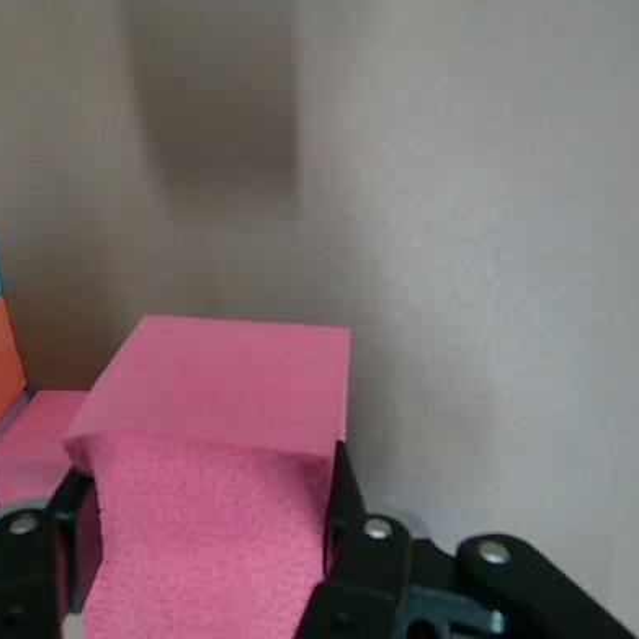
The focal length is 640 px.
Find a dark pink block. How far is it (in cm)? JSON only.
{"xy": [206, 433], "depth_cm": 12.9}
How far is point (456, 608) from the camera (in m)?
0.103
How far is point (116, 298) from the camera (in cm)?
33.1
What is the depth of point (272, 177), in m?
0.293
